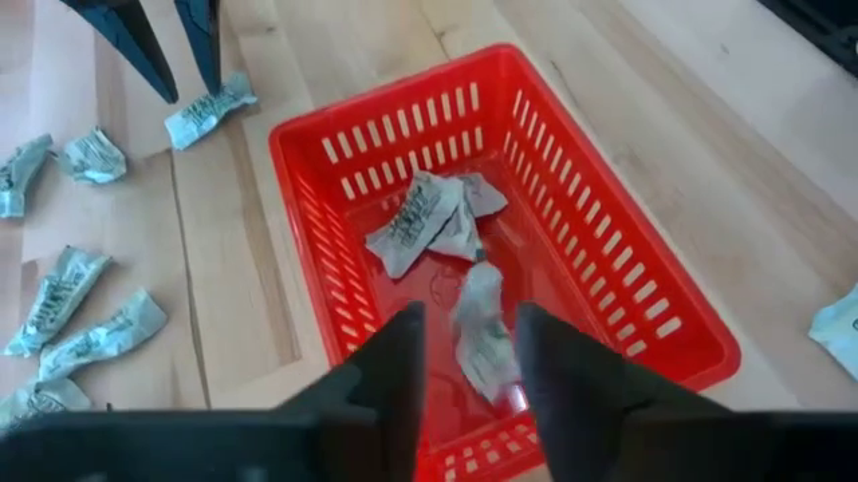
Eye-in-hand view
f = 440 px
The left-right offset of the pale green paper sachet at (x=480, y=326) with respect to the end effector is 0.010 metres right.
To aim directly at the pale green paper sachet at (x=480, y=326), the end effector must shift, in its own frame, down.
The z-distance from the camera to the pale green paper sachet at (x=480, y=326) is 0.182 metres.
